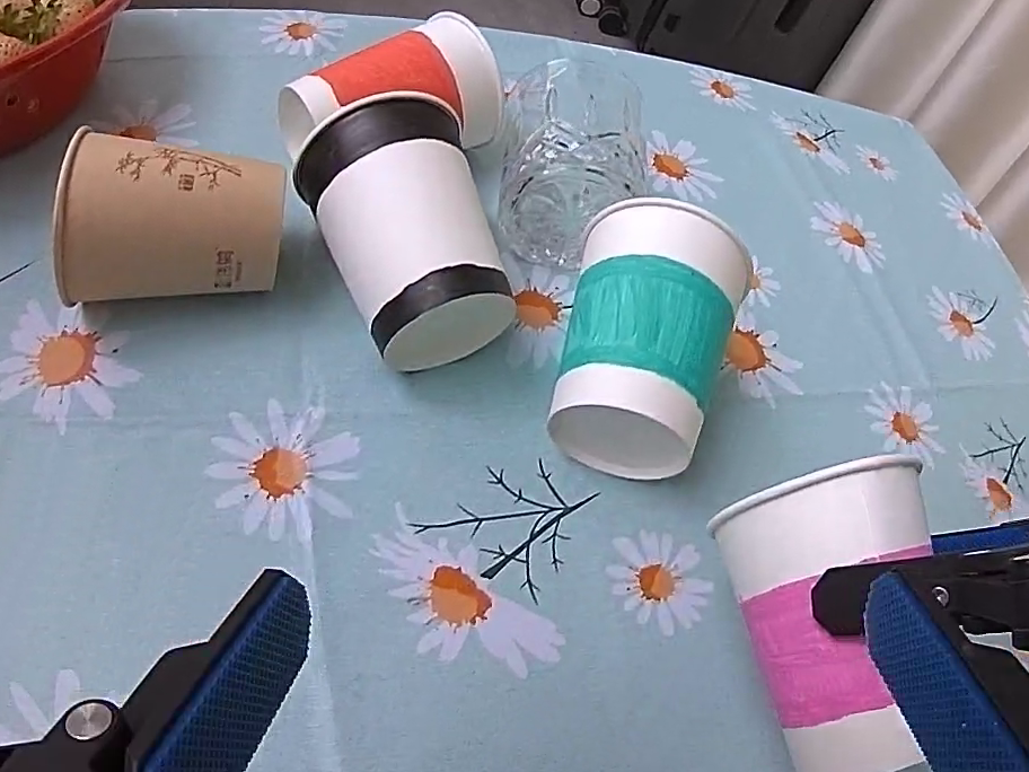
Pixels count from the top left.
Q1. If something struck the beige cup @ (147,220) on its left as seen in the photo, would the beige cup @ (147,220) move toward the middle or the edge of the frame? Format: JSON
A1. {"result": "the middle"}

Q2. To correct an aim that landed on the beige cup @ (147,220) when the teal-banded cup @ (660,287) was the target, which way in the image should it move, left or right? Format: JSON
A2. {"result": "right"}

Q3. Relative to the strawberry bowl @ (27,108), is steering to the right a move away from or toward it? Format: JSON
A3. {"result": "away from"}

